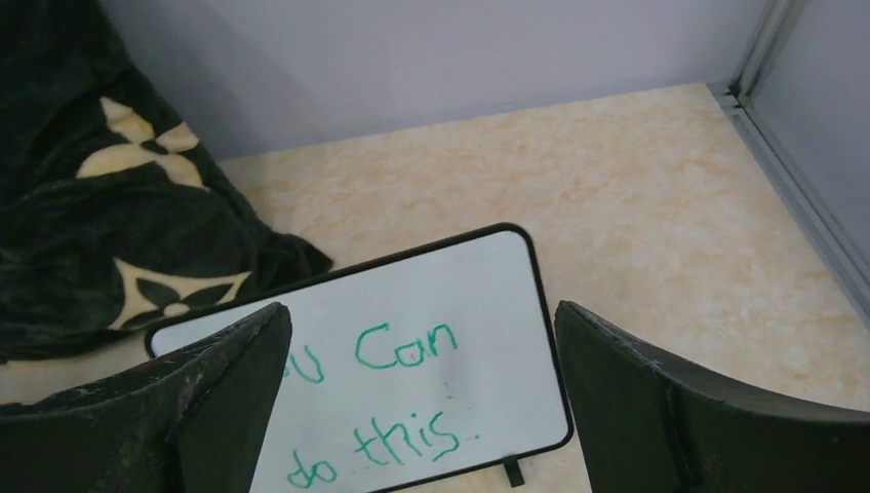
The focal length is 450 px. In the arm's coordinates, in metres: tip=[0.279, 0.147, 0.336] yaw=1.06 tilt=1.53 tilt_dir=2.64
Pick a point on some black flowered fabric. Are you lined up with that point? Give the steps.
Black flowered fabric: pixel (136, 243)
Going straight down, the gripper lands at: (491, 486)
Gap right in the picture ~ -0.346 m
Gap up in the picture ~ 0.216 m
Picture right, in the arm's axes = (cos(yaw), sin(yaw)) = (cos(1.06), sin(1.06)) = (0.489, 0.872)
Picture up, in the arm's axes = (-sin(yaw), cos(yaw)) = (-0.872, 0.489)
Move = gap right * picture right + gap up * picture up = -0.346 * (0.489, 0.872) + 0.216 * (-0.872, 0.489) = (-0.358, -0.196) m
Target = tip + move = (0.279, 0.147) + (-0.358, -0.196) = (-0.079, -0.049) m
Distance to move = sqrt((-0.358)**2 + (-0.196)**2) = 0.408 m
Lined up (within 0.02 m)? 0.408 >= 0.02, so no
